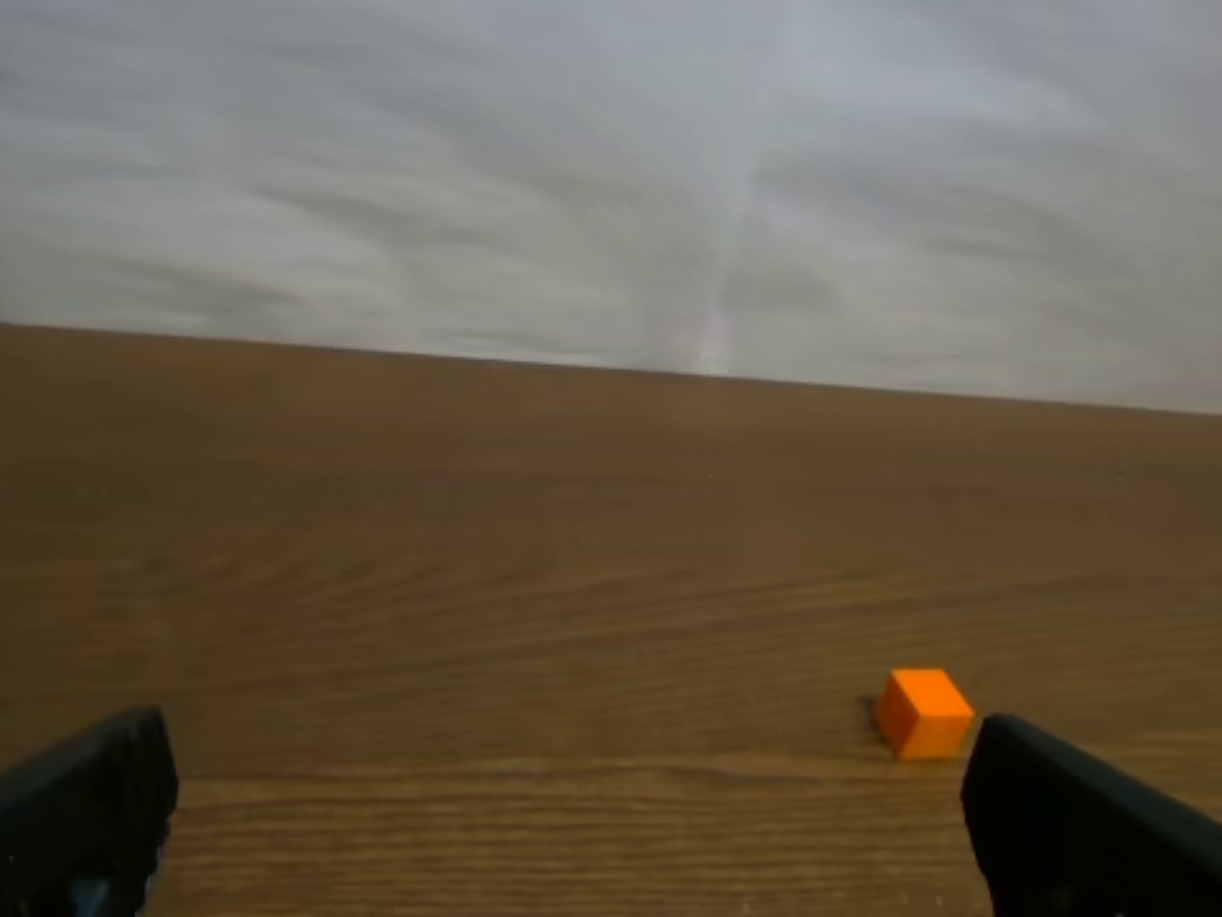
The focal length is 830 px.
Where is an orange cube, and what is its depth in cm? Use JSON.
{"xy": [925, 714], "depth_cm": 33.5}
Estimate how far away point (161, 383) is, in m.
0.533
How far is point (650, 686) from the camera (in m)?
0.361
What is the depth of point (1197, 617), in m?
0.480
